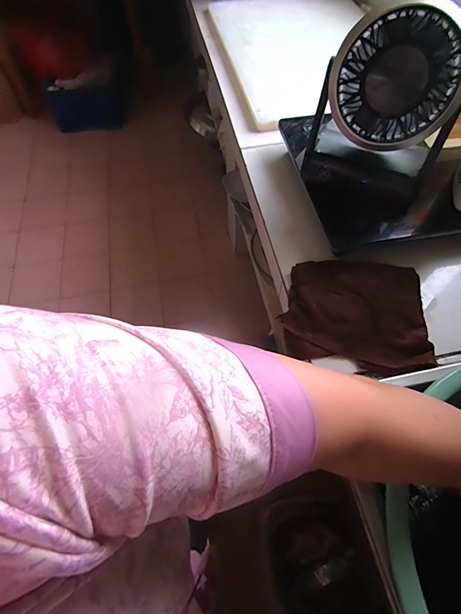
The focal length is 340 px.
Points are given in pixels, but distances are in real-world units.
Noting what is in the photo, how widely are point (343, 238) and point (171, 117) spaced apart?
1669 millimetres

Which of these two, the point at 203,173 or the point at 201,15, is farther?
the point at 203,173

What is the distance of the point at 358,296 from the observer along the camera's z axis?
0.42m

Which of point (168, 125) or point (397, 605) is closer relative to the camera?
point (397, 605)

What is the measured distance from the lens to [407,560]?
0.995 feet

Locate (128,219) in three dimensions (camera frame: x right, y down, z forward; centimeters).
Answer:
(-48.0, -41.2, 158.6)

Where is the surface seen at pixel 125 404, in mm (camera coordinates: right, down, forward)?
(-44, 41, 141)

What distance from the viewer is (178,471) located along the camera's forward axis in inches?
6.10

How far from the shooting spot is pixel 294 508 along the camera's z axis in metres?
0.79

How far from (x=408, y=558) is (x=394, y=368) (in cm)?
18.4

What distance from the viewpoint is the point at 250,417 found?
7.21 inches

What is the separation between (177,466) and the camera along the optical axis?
0.15m

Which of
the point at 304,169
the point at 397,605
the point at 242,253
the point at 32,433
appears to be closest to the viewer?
the point at 32,433

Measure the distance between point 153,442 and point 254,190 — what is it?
499 mm

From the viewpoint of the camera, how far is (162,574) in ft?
0.79

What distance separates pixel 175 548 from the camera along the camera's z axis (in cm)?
26.6

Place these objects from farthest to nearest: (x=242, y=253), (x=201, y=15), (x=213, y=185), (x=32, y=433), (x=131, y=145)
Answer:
(x=131, y=145), (x=213, y=185), (x=242, y=253), (x=201, y=15), (x=32, y=433)

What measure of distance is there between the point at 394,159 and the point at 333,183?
0.09 metres

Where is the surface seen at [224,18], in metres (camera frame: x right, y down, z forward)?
(-0.015, -0.738, 0.848)

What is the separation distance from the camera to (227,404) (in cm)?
17.7

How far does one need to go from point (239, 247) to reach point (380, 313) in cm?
105.0

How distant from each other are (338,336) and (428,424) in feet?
0.57

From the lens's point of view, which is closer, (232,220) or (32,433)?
(32,433)
